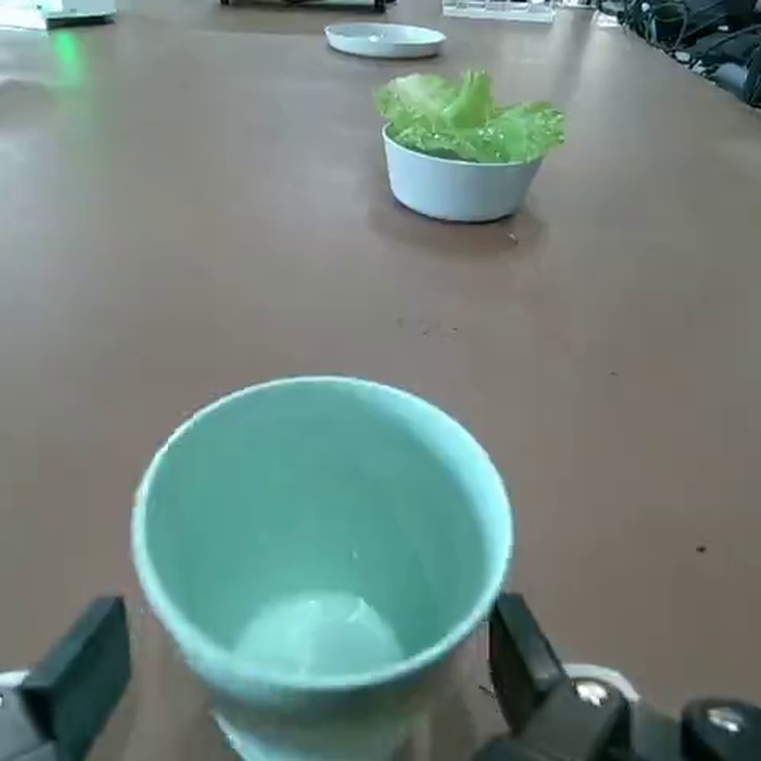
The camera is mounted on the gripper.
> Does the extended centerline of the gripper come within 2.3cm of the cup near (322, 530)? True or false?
True
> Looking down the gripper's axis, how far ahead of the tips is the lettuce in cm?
32.8
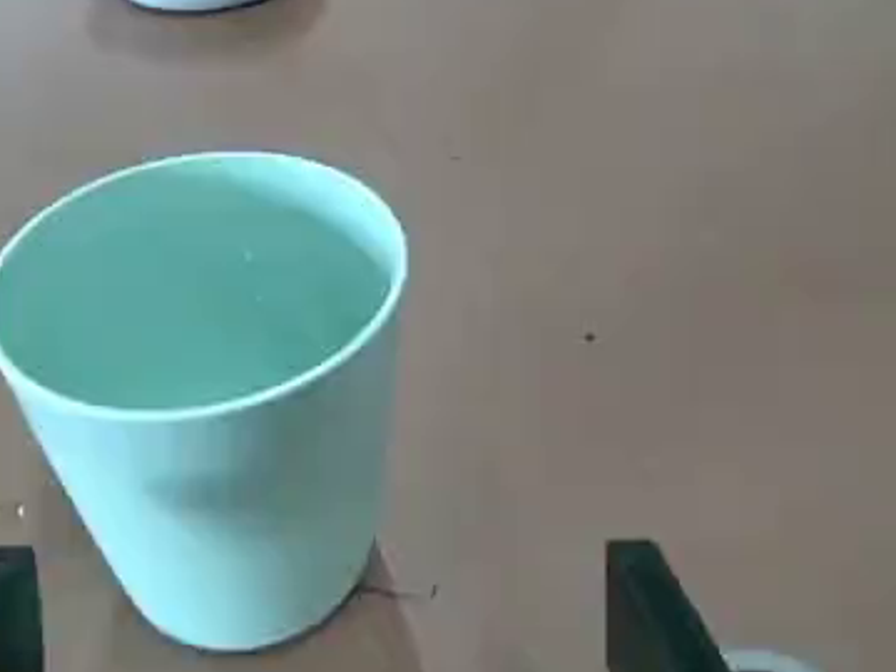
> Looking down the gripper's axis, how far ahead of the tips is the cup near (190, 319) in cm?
7.0
